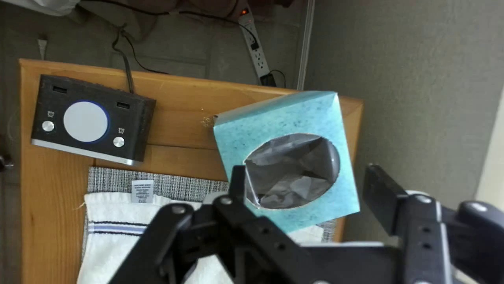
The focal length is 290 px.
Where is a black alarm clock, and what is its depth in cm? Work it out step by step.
Position in the image: (93, 117)
Endpoints: (84, 155), (99, 84)
Size in the image = √((99 − 84)² + (155 − 84)²) = 73 px
Physical size ≈ 6.8 cm
Depth = focal length × physical size ÷ size in the image = 290 × 6.8 ÷ 73 = 27.0 cm
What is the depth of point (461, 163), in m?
0.309
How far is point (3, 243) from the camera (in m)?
0.961
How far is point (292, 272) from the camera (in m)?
0.073
